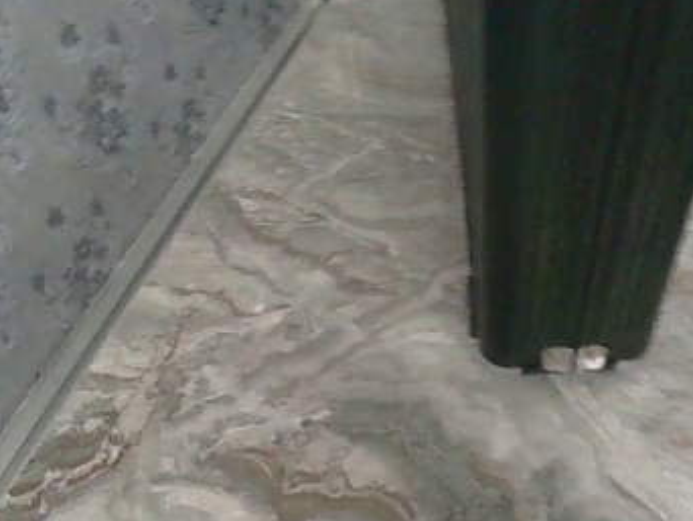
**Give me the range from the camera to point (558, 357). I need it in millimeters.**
290 millimetres

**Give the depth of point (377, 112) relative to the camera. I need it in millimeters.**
434 millimetres

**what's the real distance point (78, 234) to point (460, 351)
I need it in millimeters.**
212 millimetres

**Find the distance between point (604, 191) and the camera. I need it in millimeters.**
223 millimetres

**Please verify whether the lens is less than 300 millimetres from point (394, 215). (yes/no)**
no

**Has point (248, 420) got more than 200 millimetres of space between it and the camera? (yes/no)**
yes

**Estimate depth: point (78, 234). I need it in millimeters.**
415 millimetres

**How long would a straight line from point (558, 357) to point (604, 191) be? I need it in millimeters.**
87 millimetres

